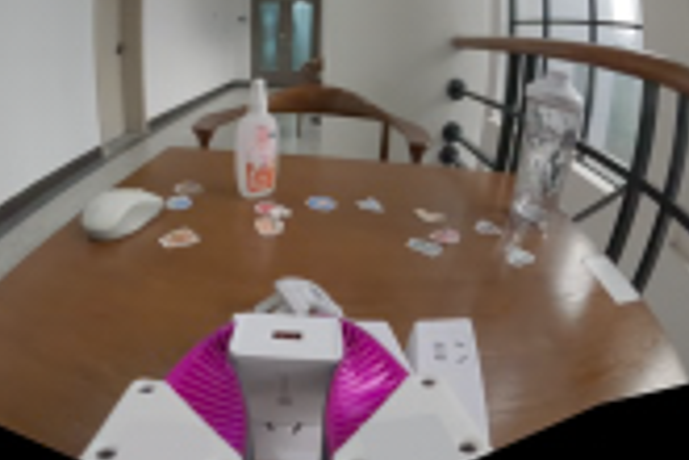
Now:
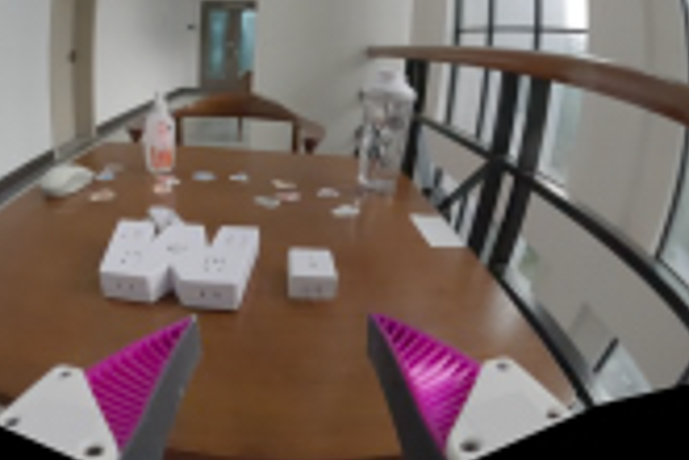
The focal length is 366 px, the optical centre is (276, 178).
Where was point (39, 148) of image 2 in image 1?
[86, 144]
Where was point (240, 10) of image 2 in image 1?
[291, 1]
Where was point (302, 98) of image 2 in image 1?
[383, 93]
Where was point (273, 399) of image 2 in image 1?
out of view
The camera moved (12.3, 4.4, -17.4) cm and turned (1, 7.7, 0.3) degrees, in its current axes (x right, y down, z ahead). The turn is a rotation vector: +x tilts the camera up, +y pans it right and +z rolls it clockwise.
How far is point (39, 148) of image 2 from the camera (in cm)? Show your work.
In image 1: (86, 144)
Lens distortion: too large to triangulate
Depth by eye: about 265.7 cm
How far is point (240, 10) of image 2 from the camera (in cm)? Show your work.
In image 1: (291, 1)
Lens distortion: too large to triangulate
Depth by eye: about 677.3 cm
